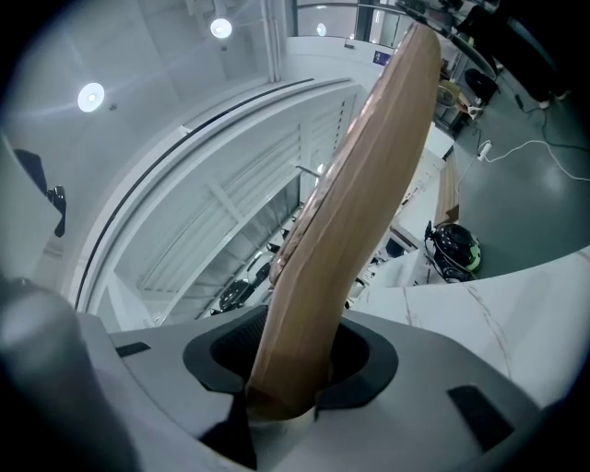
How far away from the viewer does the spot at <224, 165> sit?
1.38 meters
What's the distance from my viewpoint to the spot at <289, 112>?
1.52 meters
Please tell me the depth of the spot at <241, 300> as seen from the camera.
0.82 meters
